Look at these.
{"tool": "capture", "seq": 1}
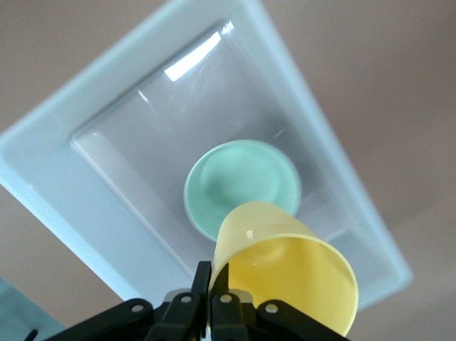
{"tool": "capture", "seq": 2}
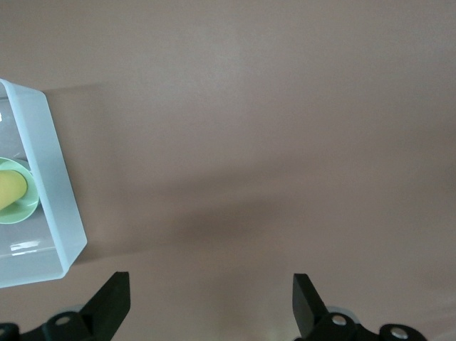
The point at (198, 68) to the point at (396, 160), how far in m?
0.428
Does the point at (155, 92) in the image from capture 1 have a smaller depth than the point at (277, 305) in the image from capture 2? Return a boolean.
True
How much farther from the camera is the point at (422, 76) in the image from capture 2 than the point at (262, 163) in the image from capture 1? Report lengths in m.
0.185
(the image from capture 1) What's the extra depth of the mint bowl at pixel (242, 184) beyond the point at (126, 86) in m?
0.051
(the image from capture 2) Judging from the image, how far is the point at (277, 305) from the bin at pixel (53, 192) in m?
0.508
